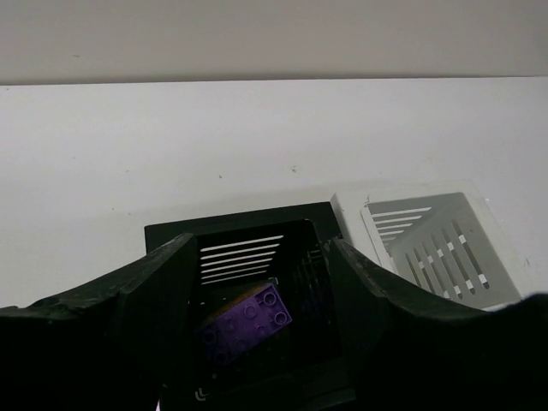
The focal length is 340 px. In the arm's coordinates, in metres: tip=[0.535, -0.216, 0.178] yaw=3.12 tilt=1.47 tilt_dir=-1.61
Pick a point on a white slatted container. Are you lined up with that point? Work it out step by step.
White slatted container: at (434, 235)
Where the gripper would land, going straight down: (236, 312)
Offset right in the picture: about 0.143 m
Offset up in the picture: about 0.056 m
Picture right, in the arm's axes = (cos(yaw), sin(yaw)) = (cos(3.12), sin(3.12)) = (-1.000, 0.022)
Picture up, in the arm's axes = (-sin(yaw), cos(yaw)) = (-0.022, -1.000)
Move = offset right * picture right + offset up * picture up = 0.143 * (-1.000, 0.022) + 0.056 * (-0.022, -1.000) = (-0.144, -0.053) m
New position = tip + move = (0.535, -0.216) + (-0.144, -0.053) = (0.391, -0.269) m
Length of the move = sqrt((-0.144)^2 + (-0.053)^2) = 0.153 m
Lined up (within 0.02 m)? 0.153 >= 0.02, so no
